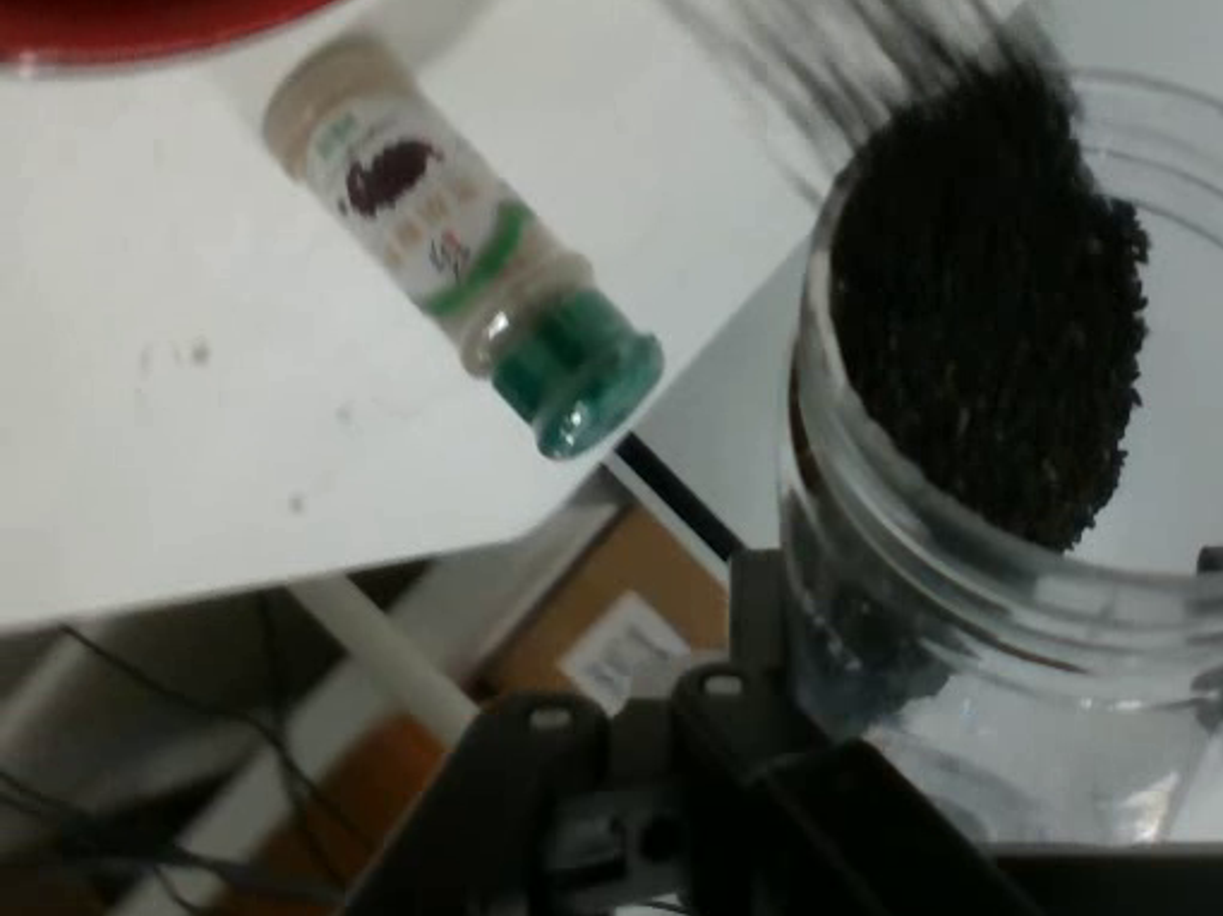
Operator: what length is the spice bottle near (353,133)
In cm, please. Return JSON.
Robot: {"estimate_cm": 10.8}
